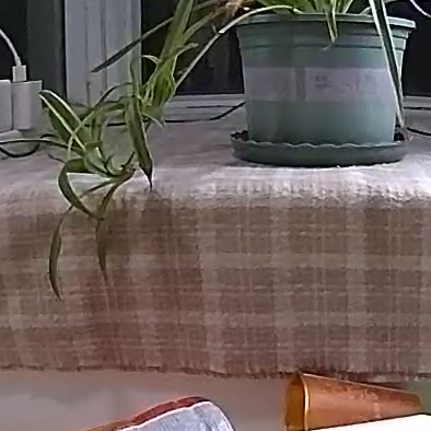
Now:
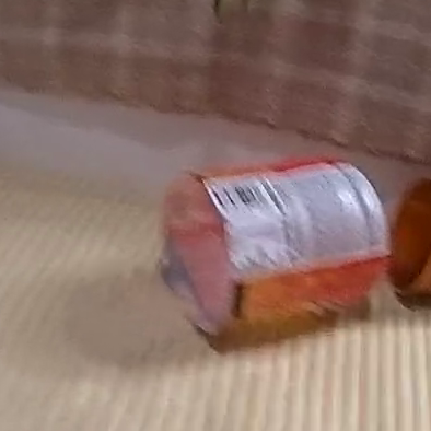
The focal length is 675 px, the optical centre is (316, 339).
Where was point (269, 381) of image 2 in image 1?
out of view
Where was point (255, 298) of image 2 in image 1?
out of view
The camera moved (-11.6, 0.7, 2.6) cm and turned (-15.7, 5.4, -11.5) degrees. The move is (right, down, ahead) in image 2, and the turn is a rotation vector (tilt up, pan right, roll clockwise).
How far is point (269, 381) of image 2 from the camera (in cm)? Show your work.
Match in image 1: out of view, so can't triangulate
Depth by eye ≈ 33.3 cm
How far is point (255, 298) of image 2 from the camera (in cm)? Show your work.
Match in image 1: out of view, so can't triangulate
Depth by eye ≈ 31.9 cm
